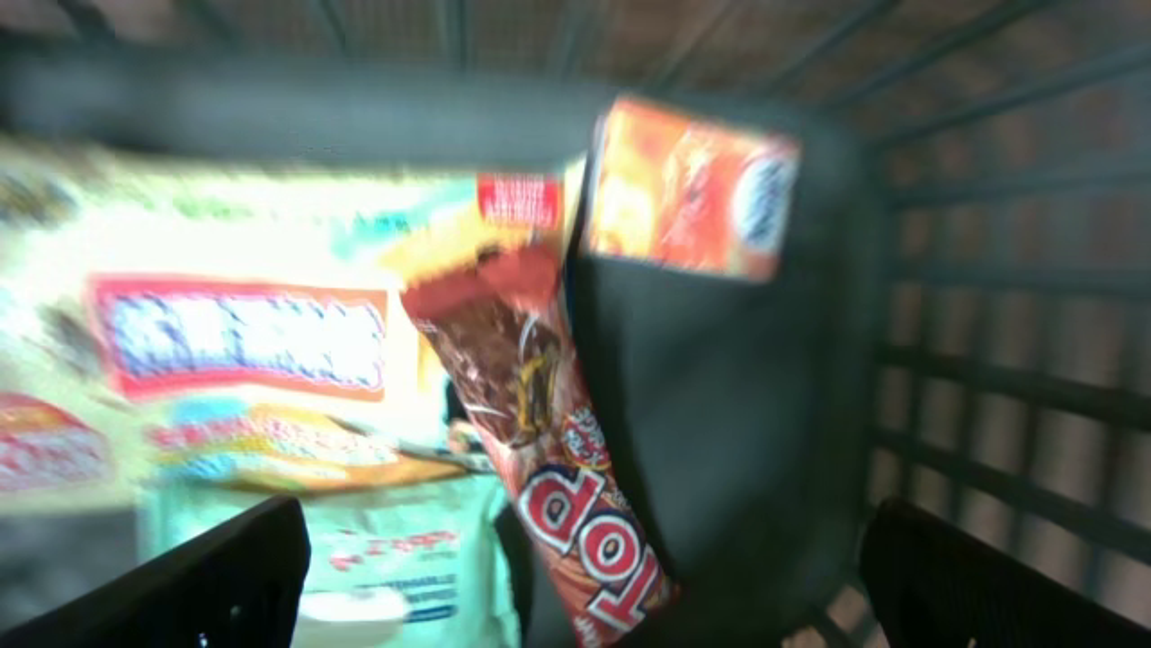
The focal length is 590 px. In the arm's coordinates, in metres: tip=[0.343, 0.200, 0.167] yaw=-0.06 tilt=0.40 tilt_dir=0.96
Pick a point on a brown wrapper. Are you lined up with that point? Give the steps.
Brown wrapper: pixel (538, 449)
Spot straight below the gripper: (510, 392)
Offset right in the picture ~ 0.010 m
Offset up in the picture ~ -0.021 m
Picture right, in the arm's axes = (cos(yaw), sin(yaw)) = (cos(-0.06), sin(-0.06)) = (0.998, -0.060)
Picture up, in the arm's axes = (-sin(yaw), cos(yaw)) = (0.060, 0.998)
Move = offset right * picture right + offset up * picture up = 0.010 * (0.998, -0.060) + (-0.021) * (0.060, 0.998) = (0.009, -0.022) m
Target = tip + move = (0.343, 0.200) + (0.009, -0.022) = (0.352, 0.178) m
Distance to move = sqrt(0.009**2 + (-0.022)**2) = 0.024 m
Lined up (within 0.02 m)? 0.024 >= 0.02, so no
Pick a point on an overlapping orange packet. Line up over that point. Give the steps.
Overlapping orange packet: pixel (693, 180)
Spot straight below the gripper: (510, 392)
Offset right in the picture ~ 0.078 m
Offset up in the picture ~ 0.076 m
Picture right, in the arm's axes = (cos(yaw), sin(yaw)) = (cos(-0.06), sin(-0.06)) = (0.998, -0.060)
Picture up, in the arm's axes = (-sin(yaw), cos(yaw)) = (0.060, 0.998)
Move = offset right * picture right + offset up * picture up = 0.078 * (0.998, -0.060) + 0.076 * (0.060, 0.998) = (0.082, 0.071) m
Target = tip + move = (0.343, 0.200) + (0.082, 0.071) = (0.425, 0.271) m
Distance to move = sqrt(0.082**2 + 0.071**2) = 0.108 m
Lined up already (within 0.02 m)? 0.108 >= 0.02, so no
